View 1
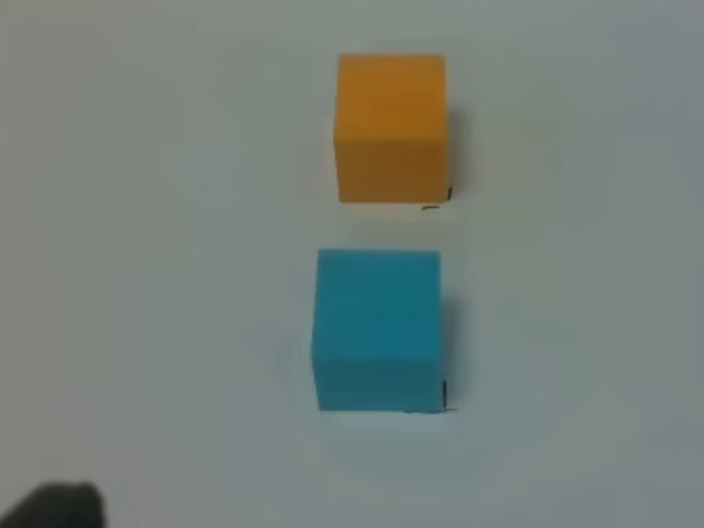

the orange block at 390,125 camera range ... 41.2 cm
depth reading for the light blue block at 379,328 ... 36.9 cm
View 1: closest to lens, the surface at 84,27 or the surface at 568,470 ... the surface at 568,470
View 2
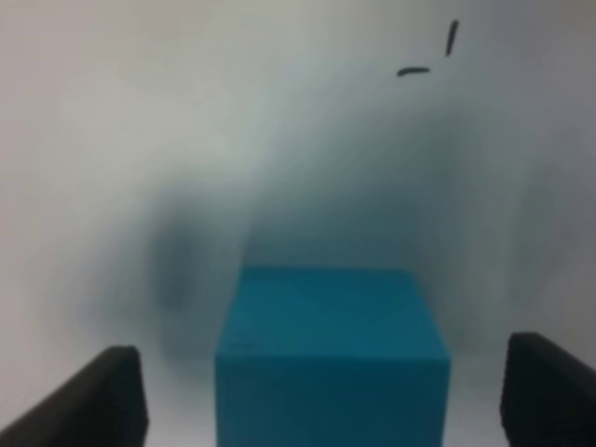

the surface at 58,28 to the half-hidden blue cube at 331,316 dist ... 8.3 cm
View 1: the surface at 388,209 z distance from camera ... 44.3 cm
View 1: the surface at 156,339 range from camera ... 41.7 cm
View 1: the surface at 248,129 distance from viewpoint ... 46.7 cm
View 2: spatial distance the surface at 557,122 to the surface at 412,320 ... 5.6 cm
